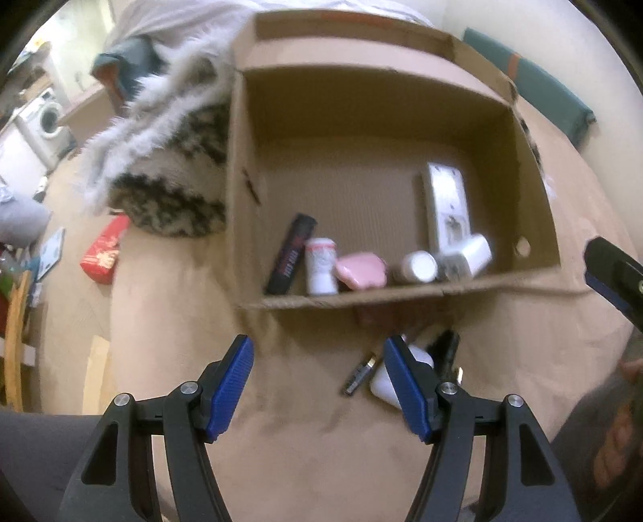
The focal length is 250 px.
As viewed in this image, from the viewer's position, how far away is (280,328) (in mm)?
208

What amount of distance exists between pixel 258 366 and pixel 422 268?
0.160 m

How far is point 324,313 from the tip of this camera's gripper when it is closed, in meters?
0.085

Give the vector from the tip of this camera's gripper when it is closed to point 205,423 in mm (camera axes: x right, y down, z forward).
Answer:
(-34, 11, -71)

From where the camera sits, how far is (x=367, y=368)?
0.641ft

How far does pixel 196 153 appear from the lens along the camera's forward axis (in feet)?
0.657

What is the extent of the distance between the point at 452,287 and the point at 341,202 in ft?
0.466

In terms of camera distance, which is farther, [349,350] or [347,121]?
[347,121]

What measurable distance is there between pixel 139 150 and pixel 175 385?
9.42 inches

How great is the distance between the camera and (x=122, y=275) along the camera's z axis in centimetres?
22.6

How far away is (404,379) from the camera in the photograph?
8.2cm

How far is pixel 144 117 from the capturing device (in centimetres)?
21.7

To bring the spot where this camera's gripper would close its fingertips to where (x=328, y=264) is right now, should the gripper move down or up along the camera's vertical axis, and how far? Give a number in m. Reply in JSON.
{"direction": "up", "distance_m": 0.042}

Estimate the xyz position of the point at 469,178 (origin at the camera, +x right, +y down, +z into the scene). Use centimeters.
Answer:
(19.1, -12.2, 25.8)

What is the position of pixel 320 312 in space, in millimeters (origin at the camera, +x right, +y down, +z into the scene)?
(0, 35, 215)

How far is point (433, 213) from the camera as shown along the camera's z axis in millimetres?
231

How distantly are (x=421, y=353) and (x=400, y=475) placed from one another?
11.6 cm

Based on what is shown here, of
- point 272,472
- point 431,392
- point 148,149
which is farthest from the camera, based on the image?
point 148,149

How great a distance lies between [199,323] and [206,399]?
0.158 metres

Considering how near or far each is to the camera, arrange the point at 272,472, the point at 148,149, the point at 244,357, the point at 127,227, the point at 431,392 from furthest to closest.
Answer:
the point at 127,227
the point at 148,149
the point at 272,472
the point at 244,357
the point at 431,392

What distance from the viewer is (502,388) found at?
0.185 m

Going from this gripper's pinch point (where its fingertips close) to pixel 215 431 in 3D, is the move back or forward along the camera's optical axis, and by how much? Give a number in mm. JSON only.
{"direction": "back", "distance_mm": 70}

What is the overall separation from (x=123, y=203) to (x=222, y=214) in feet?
0.458

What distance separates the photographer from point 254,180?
0.668ft

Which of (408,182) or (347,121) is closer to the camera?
(347,121)

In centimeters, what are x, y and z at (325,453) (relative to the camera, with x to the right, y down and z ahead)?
(0.5, 14.8, 16.4)

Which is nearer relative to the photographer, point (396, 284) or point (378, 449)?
point (378, 449)
